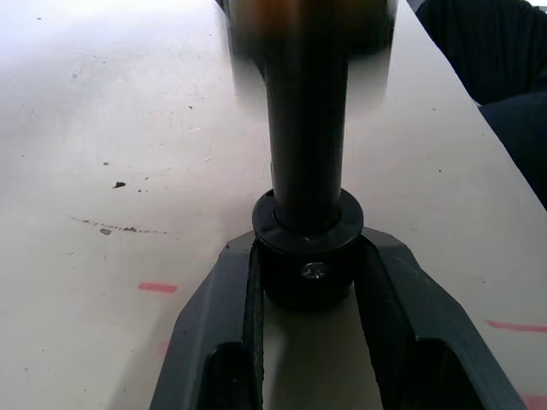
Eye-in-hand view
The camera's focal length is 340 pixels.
Question: From this vantage point, how far off is point (437, 49)?
A: 0.242 metres
B: 0.475 metres
C: 0.123 metres
Answer: A

Question: From this vantage point, how far off is point (298, 324)?
A: 0.055 metres
B: 0.094 metres
C: 0.161 metres
Answer: B

Question: From this vantage point, how far off is point (181, 321)?
A: 0.264 metres
B: 0.541 metres
C: 0.129 metres
D: 0.063 metres
Answer: D

Question: From this vantage point, how far off is point (330, 269)?
A: 0.155 metres
B: 0.081 metres
C: 0.297 metres
D: 0.043 metres
Answer: B

Question: From this vantage point, how far off is point (267, 362)?
A: 0.020 metres
B: 0.010 metres
C: 0.087 metres
D: 0.042 metres
Answer: C

Question: From this vantage point, how far off is point (193, 231)?
A: 0.072 metres
B: 0.044 metres
C: 0.027 metres
D: 0.116 metres
Answer: D

